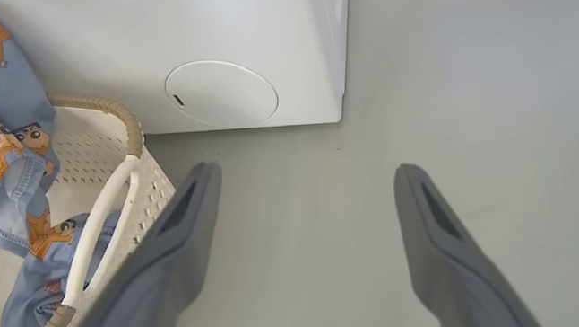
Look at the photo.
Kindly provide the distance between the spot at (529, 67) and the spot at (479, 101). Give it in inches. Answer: 2.6 in
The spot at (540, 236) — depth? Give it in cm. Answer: 35.8 cm
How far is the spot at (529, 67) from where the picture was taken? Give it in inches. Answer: 16.9 in
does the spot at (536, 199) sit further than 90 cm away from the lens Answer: no
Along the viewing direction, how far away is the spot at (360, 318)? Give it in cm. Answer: 36.7 cm
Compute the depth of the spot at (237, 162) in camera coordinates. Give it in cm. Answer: 46.5 cm
